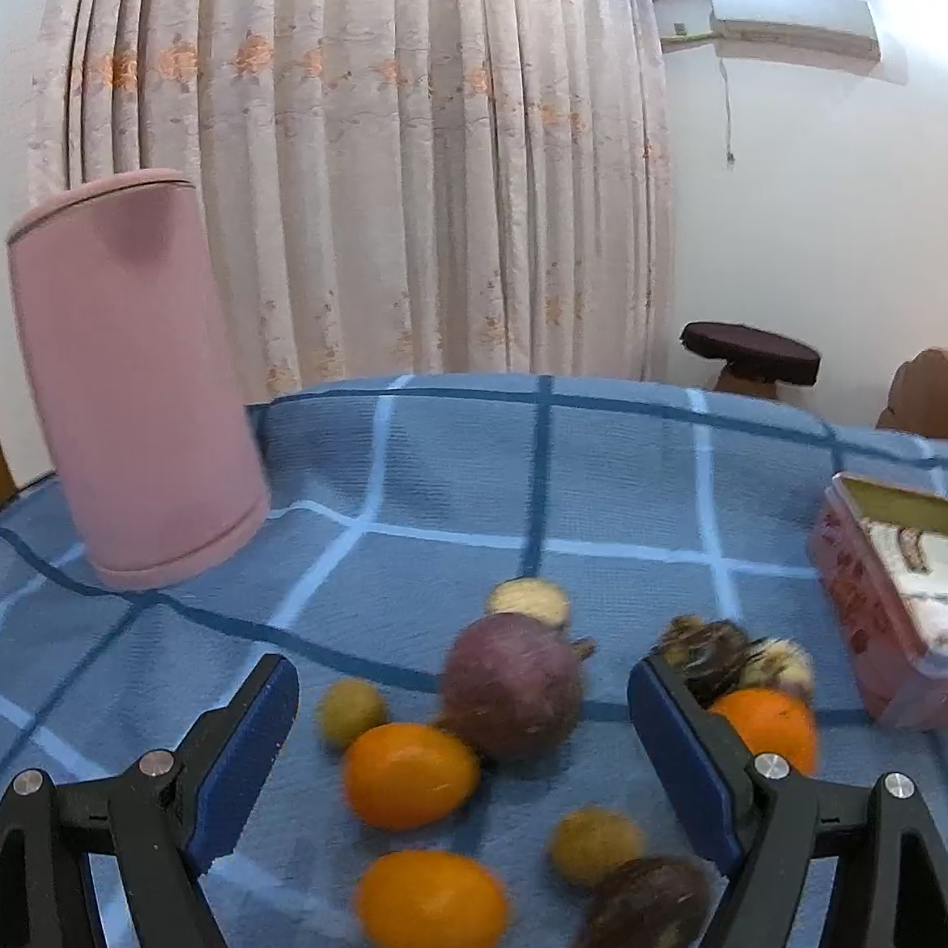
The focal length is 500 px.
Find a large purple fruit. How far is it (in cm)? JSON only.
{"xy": [511, 677], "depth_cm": 14.2}
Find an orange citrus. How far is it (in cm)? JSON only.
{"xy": [435, 911], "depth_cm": 9.5}
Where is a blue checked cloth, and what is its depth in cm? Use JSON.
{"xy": [659, 501], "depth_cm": 28.5}
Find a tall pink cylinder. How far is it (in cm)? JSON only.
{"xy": [111, 267], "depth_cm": 17.2}
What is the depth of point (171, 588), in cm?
24.8
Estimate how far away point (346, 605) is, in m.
0.23
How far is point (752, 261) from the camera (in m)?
1.85
